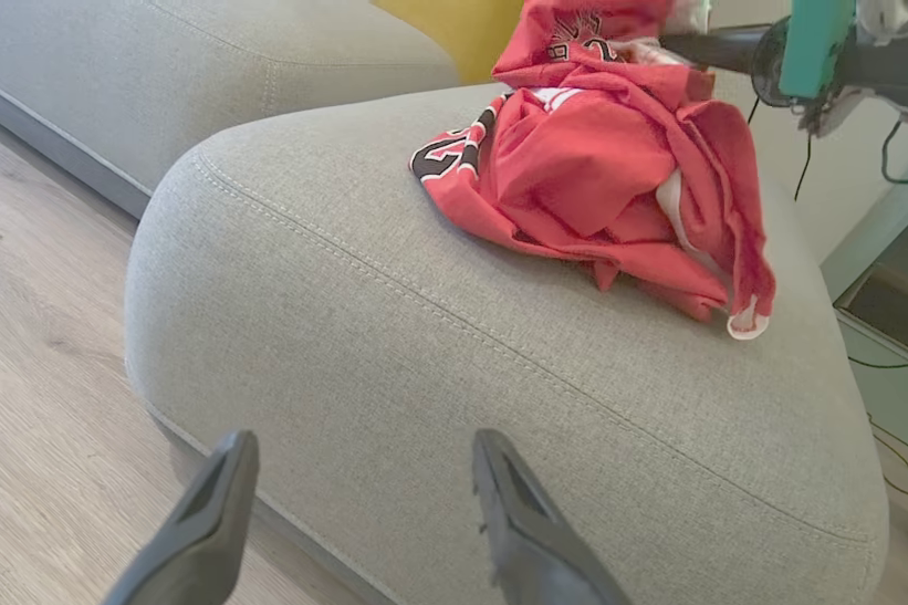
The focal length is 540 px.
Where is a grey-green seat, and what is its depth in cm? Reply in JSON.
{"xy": [449, 366], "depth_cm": 30.9}
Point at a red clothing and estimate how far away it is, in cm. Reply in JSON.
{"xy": [604, 166], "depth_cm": 28.2}
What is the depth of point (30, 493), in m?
0.50
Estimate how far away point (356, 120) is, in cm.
44.1
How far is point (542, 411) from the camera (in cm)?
29.7
